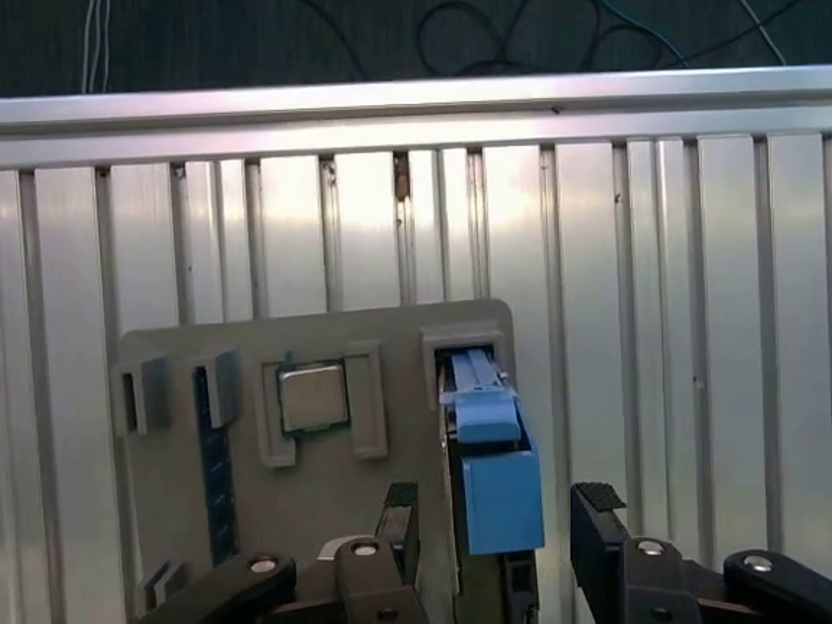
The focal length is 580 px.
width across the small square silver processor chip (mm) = 32
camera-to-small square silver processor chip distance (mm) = 292
